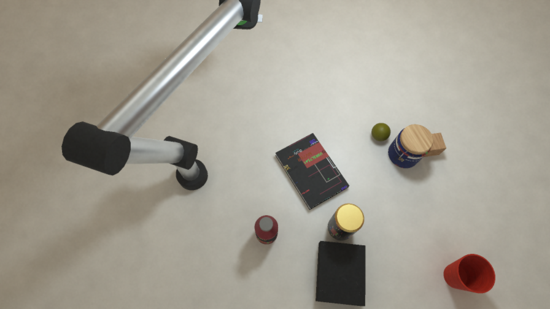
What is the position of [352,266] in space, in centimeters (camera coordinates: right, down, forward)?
(18.1, 26.3, 83.9)

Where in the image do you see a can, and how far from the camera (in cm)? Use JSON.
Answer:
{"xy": [345, 222], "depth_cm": 79.5}

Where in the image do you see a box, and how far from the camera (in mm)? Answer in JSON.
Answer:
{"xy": [340, 273], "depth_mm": 832}

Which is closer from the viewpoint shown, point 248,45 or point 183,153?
point 183,153

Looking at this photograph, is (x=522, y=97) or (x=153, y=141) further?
(x=522, y=97)

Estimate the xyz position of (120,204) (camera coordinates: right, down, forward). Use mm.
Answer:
(-403, 130, 930)

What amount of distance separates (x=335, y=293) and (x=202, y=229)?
358 millimetres

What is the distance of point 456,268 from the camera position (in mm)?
789

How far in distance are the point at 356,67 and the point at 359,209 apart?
1.627 ft

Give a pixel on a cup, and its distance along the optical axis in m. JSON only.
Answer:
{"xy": [470, 274], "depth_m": 0.853}

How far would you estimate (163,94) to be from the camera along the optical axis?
0.562m

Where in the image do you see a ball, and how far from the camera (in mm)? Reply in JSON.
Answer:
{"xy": [380, 132], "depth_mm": 965}

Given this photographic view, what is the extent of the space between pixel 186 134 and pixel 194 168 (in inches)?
6.69

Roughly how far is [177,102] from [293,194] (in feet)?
1.438

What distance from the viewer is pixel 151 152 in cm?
62.7

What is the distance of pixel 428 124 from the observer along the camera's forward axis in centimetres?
102.8

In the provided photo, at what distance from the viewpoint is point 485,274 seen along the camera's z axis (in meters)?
0.804

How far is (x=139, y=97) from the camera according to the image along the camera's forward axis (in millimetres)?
535

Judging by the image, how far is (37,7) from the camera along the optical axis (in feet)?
3.878

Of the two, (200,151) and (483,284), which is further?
(200,151)

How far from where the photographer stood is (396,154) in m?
0.934
